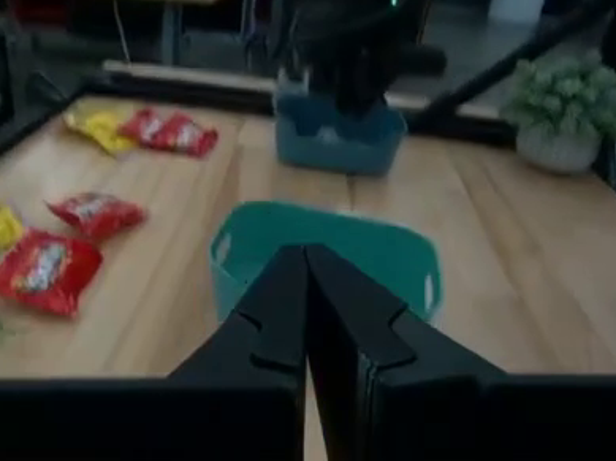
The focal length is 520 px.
(1) Is the claim 'the smaller red packet @ [41, 278] is not on the left side of the photo' correct?
Solution: no
(2) Which border of the image, left or right, is nearer to the smaller red packet @ [41, 278]?
Solution: left
